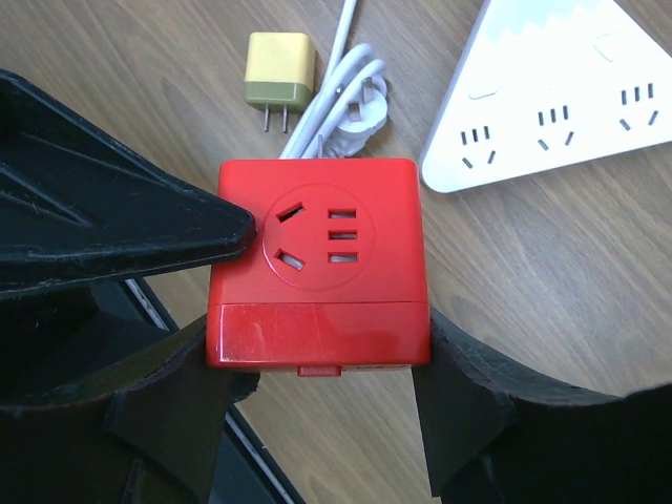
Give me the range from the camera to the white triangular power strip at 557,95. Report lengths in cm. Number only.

21.8

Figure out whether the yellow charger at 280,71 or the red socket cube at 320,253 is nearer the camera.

red socket cube

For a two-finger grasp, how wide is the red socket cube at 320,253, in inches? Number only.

2.3

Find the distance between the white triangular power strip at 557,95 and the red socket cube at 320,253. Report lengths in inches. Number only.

7.2

